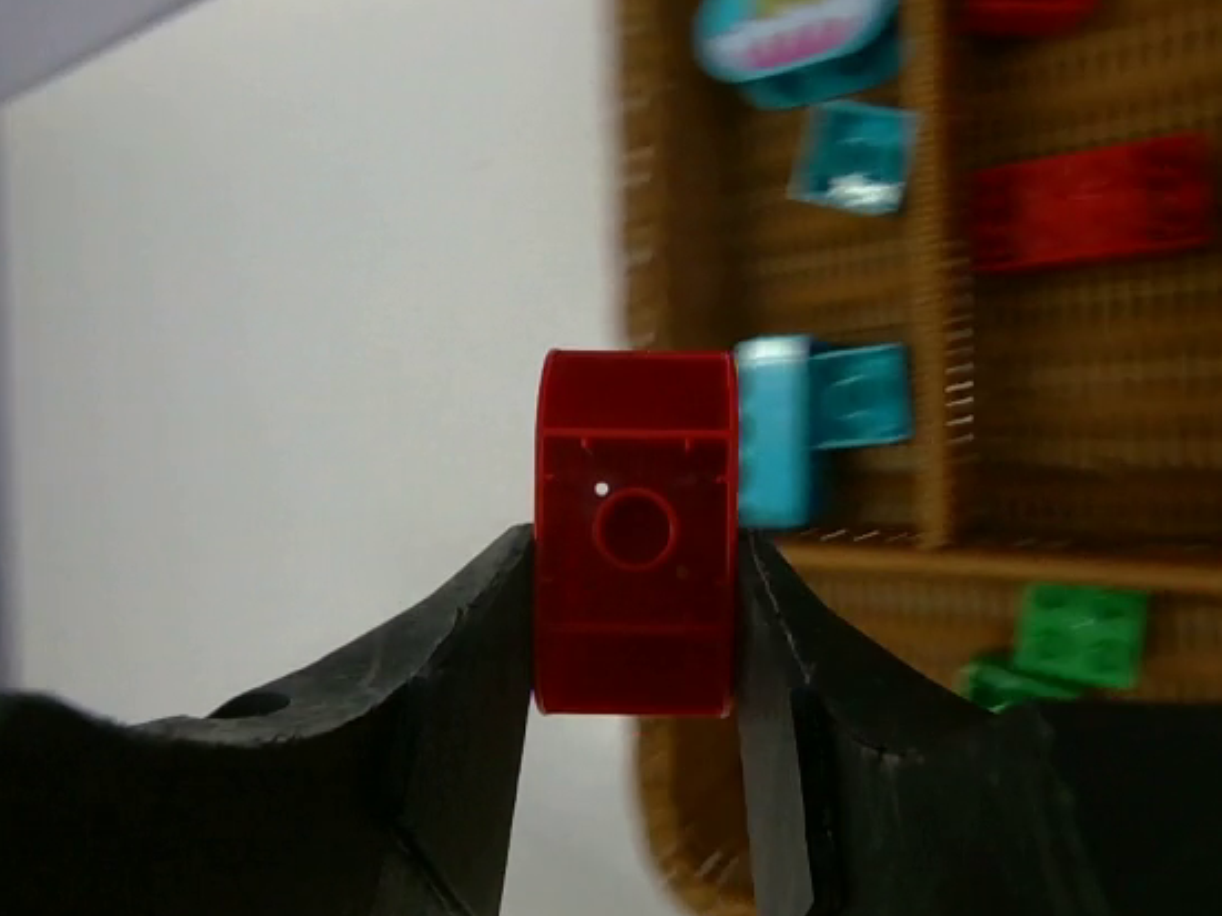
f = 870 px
> Which direction, left or right from the camera's perspective, does the teal-blue lego seen at <859, 382> travel if someone pushes it directly away from the red lego seen at <637, 426>?
Right
> To move the teal-blue lego seen at <859, 382> farther from the middle of the picture, which way would it have to go, right or left?
Right
> Seen from the camera, which direction should I sweep my arm to get from the red lego seen at <637, 426> over to the green lego seen at <1081, 635>: left or right?
Right
> If someone looks at a mirrored copy of this photo, which side, left or right, should they search for the green lego seen at <1081, 635>?
Left
> If this photo were flipped upside down, would the green lego seen at <1081, 635> appear below the red lego seen at <637, 426>?
No
> With equal real widths, which would appear narrower in the image: the red lego seen at <637, 426> or the green lego seen at <1081, 635>?
The green lego
